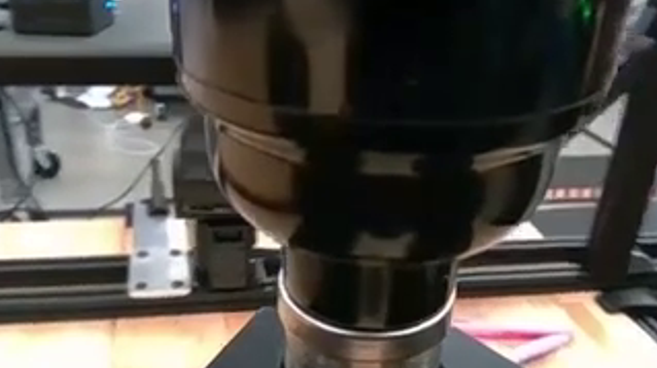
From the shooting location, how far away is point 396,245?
65 millimetres

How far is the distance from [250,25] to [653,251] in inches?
25.07

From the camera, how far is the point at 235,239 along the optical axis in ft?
1.632

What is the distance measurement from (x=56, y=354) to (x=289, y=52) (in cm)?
44.6

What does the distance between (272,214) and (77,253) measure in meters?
0.520

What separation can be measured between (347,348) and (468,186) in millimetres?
23

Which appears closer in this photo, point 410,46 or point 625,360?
point 410,46

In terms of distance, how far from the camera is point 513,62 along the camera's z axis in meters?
0.056

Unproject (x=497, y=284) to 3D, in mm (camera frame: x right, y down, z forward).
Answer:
(139, 84, 556)

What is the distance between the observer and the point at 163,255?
533 millimetres

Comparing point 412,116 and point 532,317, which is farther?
point 532,317

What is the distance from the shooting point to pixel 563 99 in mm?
59

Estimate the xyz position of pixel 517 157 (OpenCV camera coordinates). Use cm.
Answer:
(1.7, -0.2, 6.2)

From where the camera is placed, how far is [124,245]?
561mm

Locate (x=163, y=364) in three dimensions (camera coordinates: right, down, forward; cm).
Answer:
(-11.3, 12.4, 44.3)

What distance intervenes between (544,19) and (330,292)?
34mm

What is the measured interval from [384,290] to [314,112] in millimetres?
23

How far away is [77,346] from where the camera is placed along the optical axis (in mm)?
452

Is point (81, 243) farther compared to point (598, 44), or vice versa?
point (81, 243)

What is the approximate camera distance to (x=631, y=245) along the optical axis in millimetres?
574

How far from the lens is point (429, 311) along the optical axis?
75 millimetres
